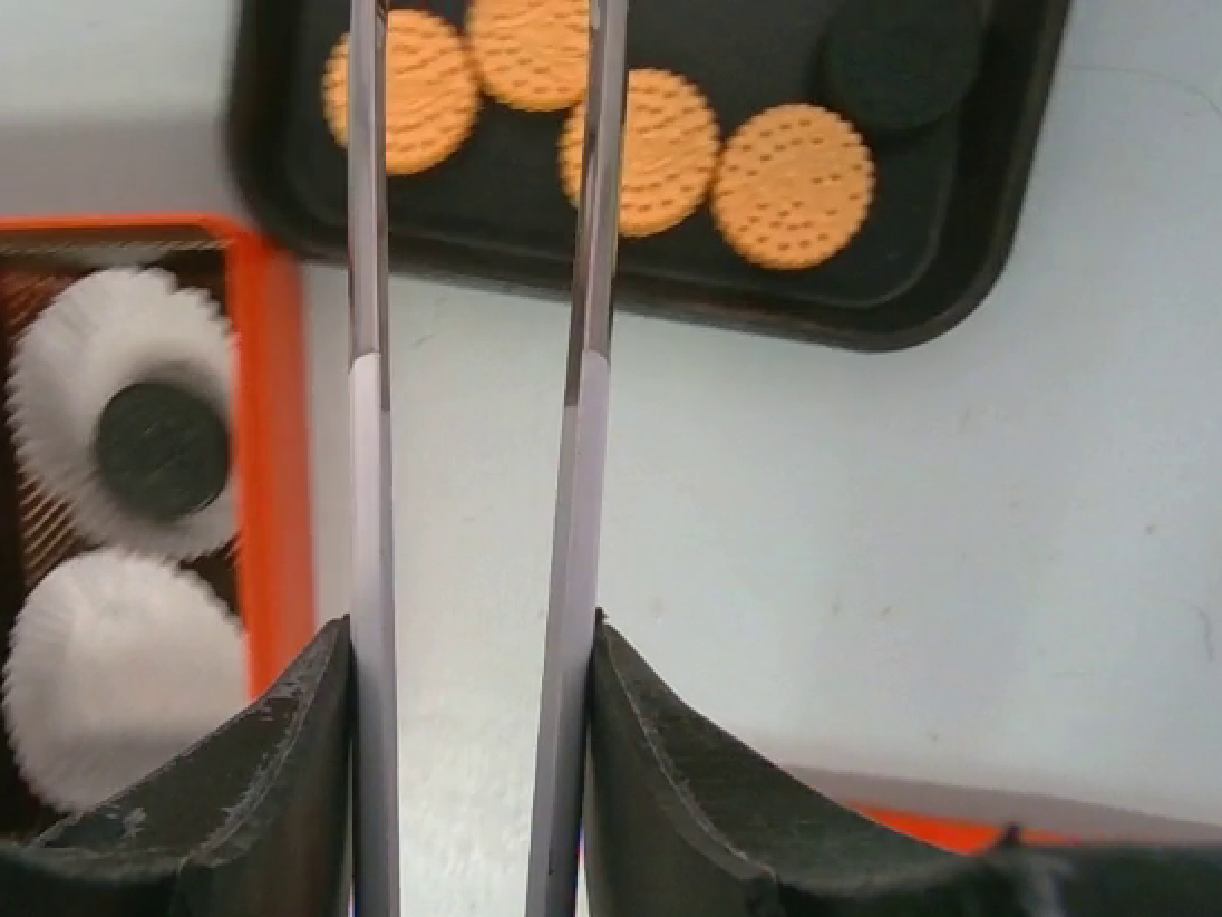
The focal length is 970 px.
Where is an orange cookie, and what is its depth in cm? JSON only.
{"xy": [792, 188], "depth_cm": 29.3}
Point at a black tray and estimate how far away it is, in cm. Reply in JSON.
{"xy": [478, 213], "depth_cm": 31.3}
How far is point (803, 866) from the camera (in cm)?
6.4
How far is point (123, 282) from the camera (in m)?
0.308
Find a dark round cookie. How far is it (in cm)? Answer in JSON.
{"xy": [163, 440], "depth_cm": 31.7}
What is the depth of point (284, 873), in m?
0.081
